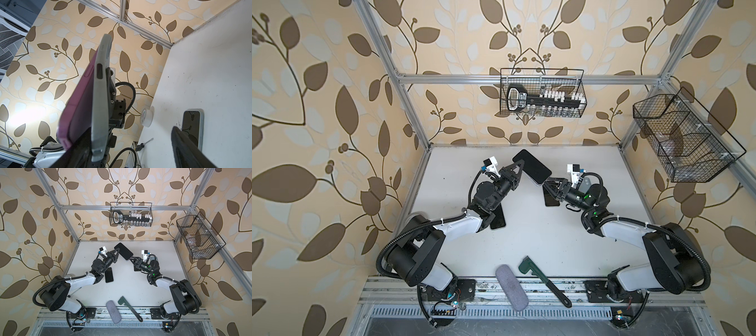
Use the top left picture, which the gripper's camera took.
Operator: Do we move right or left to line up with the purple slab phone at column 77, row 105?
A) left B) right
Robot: A
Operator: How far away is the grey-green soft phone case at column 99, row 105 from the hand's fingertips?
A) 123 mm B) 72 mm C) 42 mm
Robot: C
